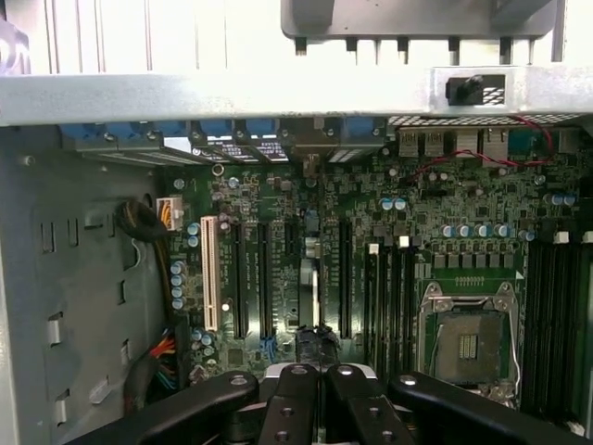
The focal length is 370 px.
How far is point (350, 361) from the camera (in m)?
0.28
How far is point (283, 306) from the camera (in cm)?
28.2
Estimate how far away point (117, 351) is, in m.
0.22
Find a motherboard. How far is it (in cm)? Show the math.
Pixel: (390, 257)
Endpoints: (170, 269), (577, 269)
Size in the image = 577 − 170 = 407 px
Real size ≈ 30.7 cm
Distance = focal length × real size ÷ size in the image = 370 × 30.7 ÷ 407 = 27.9 cm
